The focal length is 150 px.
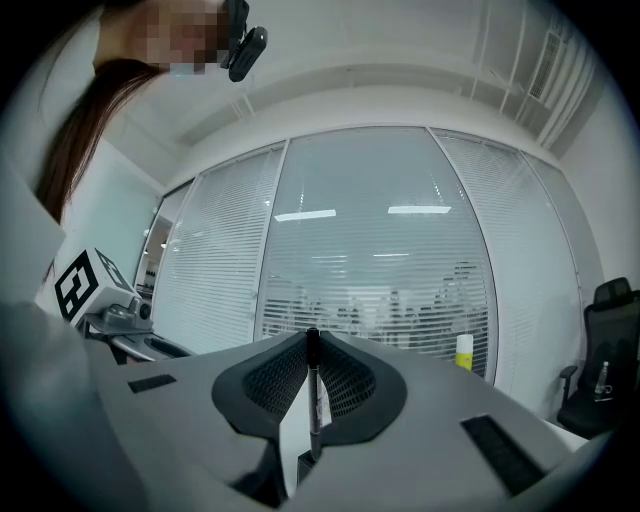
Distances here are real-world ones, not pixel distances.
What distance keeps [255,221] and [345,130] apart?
92.1 centimetres

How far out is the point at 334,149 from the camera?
87.0 centimetres

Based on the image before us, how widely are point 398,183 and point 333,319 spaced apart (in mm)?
719

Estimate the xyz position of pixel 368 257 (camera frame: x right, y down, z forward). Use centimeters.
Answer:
(20.1, 1.0, 60.0)

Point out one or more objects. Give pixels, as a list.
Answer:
- marker (313, 390)

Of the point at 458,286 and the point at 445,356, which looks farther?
the point at 458,286

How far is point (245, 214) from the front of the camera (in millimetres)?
846

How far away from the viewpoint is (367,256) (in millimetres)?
601

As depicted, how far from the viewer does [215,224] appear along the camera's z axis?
2.920ft

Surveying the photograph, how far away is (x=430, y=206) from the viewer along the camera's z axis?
60.0 centimetres

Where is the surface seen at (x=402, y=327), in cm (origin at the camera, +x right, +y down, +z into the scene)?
(30.4, 26.5, 48.1)

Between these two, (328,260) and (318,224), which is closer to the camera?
(328,260)

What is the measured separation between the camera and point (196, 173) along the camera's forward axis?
4.016 ft

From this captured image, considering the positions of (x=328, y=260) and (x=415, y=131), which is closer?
(x=328, y=260)

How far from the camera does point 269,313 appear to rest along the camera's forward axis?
0.614 m

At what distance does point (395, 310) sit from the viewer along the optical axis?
508mm

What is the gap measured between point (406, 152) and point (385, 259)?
714 mm

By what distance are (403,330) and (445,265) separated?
12.25 inches
